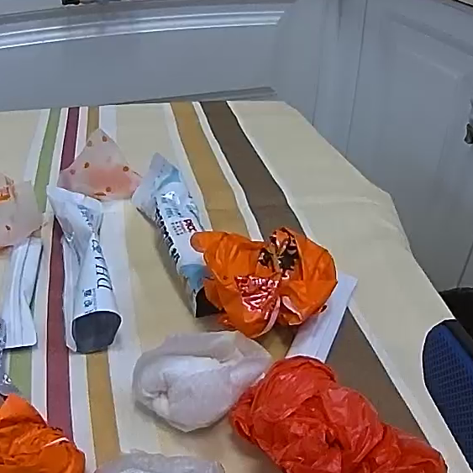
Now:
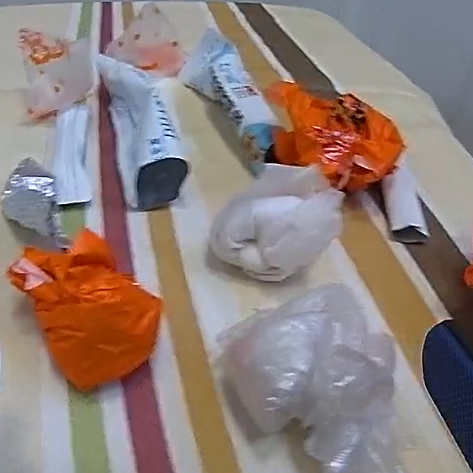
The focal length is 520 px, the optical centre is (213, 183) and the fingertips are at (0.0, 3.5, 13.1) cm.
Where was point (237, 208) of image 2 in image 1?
[149, 366]
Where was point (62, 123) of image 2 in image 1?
[15, 258]
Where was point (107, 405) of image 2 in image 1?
out of view
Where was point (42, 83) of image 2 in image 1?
out of view
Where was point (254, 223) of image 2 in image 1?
[164, 380]
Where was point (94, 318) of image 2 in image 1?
out of view
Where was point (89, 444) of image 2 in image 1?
out of view
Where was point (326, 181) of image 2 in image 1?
[242, 337]
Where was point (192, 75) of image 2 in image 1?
[143, 200]
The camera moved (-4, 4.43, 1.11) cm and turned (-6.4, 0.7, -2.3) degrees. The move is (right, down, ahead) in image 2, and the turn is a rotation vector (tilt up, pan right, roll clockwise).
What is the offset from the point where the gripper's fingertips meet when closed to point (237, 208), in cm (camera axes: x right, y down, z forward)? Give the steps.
Match in image 1: (149, 366)
Lens distortion: too large to triangulate
Estimated depth: about 20.7 cm
Right of the camera = (x - centre x) * depth / focal length = (237 - 213) * 20.7 / 520 = 1.0 cm
Down from the camera = (y - centre y) * depth / focal length = (208 - 183) * 20.7 / 520 = 1.0 cm
Offset = (right, down, depth) - fingertips = (1.0, 1.0, 20.7) - (0.0, 3.5, 13.1) = (1.0, -2.5, 7.6) cm
Between the fingers? no
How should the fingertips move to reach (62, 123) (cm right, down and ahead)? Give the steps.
Match in image 1: (15, 258)
Lens distortion: too large to triangulate
Estimated depth: about 29.3 cm
Right of the camera: about -8.8 cm
Down from the camera: about -3.5 cm
Offset = (right, down, depth) - fingertips = (-8.8, -3.5, 29.3) - (0.0, 3.5, 13.1) = (-8.8, -7.0, 16.2) cm
Between the fingers? no
